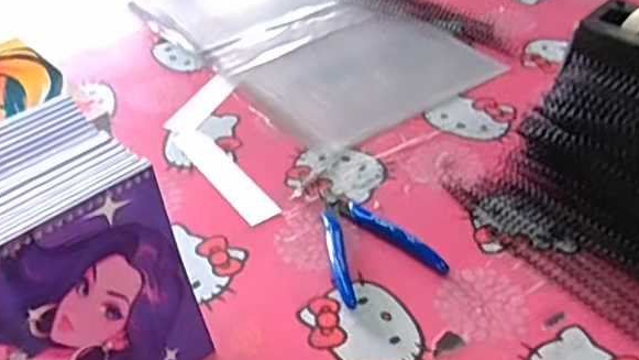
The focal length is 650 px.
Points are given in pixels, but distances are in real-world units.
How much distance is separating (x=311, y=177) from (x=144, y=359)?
23.4 cm

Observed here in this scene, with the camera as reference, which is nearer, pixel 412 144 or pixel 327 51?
pixel 412 144

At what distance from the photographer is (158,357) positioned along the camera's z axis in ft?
1.339

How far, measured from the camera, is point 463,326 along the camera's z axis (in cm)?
46.5

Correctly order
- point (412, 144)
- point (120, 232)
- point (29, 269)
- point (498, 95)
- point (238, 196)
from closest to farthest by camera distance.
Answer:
point (29, 269)
point (120, 232)
point (238, 196)
point (412, 144)
point (498, 95)

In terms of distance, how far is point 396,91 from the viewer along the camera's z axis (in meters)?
0.678

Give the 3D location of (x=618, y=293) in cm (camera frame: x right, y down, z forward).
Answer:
(21.3, 8.2, 48.8)

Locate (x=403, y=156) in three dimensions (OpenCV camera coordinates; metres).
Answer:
(0.075, -0.021, 0.605)

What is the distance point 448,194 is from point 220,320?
0.227 meters

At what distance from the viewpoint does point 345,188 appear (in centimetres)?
56.7

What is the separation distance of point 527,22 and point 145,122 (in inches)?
18.33

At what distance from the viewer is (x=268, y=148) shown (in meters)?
0.604

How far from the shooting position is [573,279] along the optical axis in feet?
1.637

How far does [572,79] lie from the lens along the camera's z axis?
56.4 centimetres

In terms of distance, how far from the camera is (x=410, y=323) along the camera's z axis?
0.464m

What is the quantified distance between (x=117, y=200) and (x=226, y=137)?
25.6 cm

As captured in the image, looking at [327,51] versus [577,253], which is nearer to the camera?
[577,253]

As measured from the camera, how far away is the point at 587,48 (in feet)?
1.927

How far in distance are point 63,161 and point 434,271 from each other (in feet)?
0.923

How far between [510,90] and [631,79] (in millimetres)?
137

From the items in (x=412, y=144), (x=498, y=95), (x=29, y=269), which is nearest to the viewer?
(x=29, y=269)

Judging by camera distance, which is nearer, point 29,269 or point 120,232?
point 29,269

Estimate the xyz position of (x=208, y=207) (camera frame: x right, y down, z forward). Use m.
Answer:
(-0.095, 0.023, 0.547)
